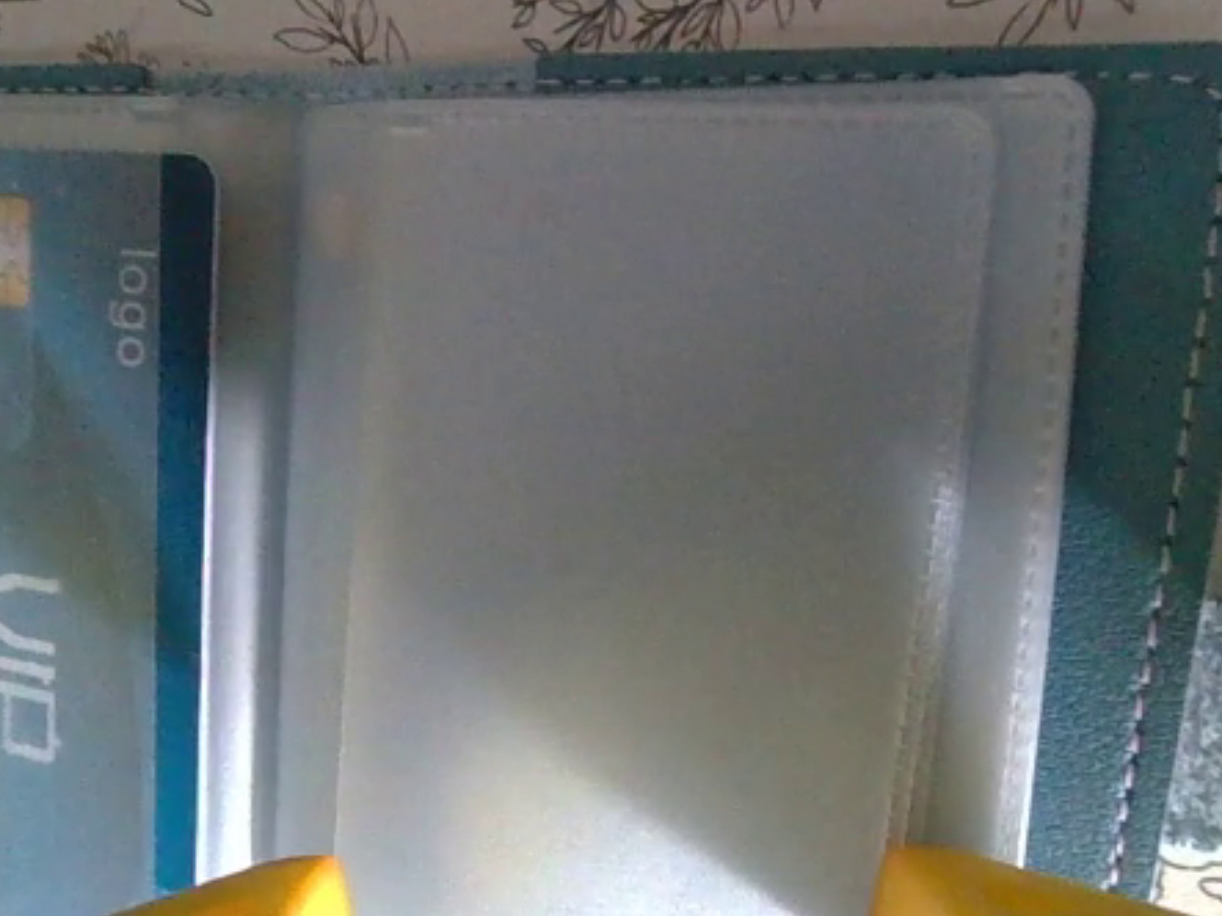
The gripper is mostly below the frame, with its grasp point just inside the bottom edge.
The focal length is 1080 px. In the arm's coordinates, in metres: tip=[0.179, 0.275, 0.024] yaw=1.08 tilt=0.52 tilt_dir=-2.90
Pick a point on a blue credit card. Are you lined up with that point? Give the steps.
Blue credit card: at (6, 307)
Where the gripper would land: (634, 894)
Gap right in the image ≈ -0.064 m
Gap up in the image ≈ 0.056 m
Image right, in the arm's axes = (cos(yaw), sin(yaw)) = (cos(1.08), sin(1.08)) = (0.471, 0.882)
Image up, in the arm's axes = (-sin(yaw), cos(yaw)) = (-0.882, 0.471)
Move = gap right × image right + gap up × image up = -0.064 × (0.471, 0.882) + 0.056 × (-0.882, 0.471) = (-0.080, -0.030) m
New position = tip + move = (0.179, 0.275) + (-0.080, -0.030) = (0.099, 0.245) m
Distance to move = √((-0.080)² + (-0.030)²) = 0.085 m
Lined up (within 0.02 m)? 0.085 ≥ 0.02, so no
